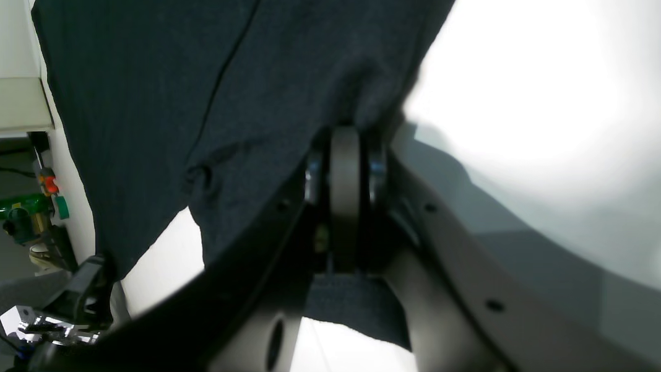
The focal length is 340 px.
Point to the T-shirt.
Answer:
(237,53)

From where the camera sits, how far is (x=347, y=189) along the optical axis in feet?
0.303

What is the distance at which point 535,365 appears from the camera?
4.5cm

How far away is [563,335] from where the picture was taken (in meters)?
0.050

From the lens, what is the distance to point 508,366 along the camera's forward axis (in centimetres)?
4.6

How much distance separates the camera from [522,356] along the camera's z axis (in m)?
0.047
